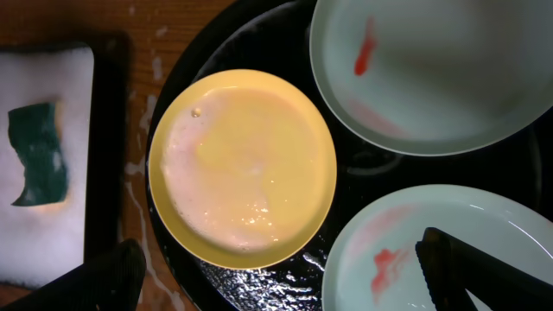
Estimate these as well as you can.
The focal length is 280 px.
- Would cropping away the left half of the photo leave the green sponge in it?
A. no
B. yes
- A
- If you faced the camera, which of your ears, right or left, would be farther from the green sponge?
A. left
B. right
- A
